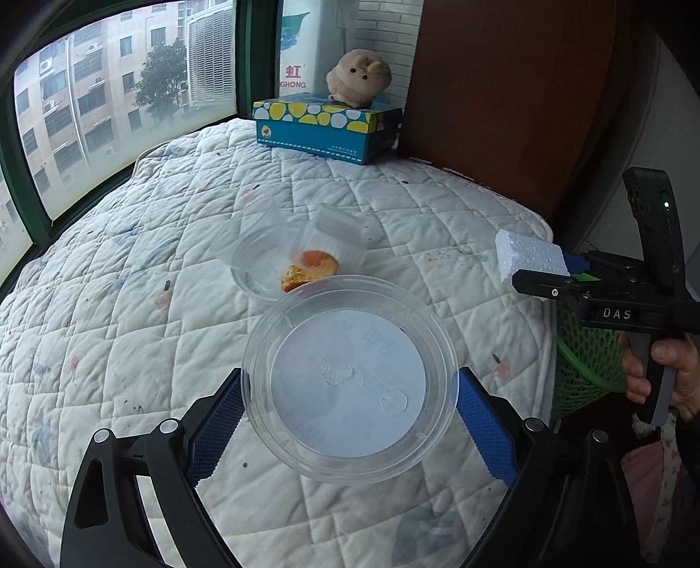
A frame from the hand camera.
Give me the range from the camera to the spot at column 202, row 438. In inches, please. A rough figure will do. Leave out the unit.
3
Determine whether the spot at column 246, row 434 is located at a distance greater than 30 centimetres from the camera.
no
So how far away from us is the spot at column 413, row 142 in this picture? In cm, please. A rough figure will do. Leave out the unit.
41
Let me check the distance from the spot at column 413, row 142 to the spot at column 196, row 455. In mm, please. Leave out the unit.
495
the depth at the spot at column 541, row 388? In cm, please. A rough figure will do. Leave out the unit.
18
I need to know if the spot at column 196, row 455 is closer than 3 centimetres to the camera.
no
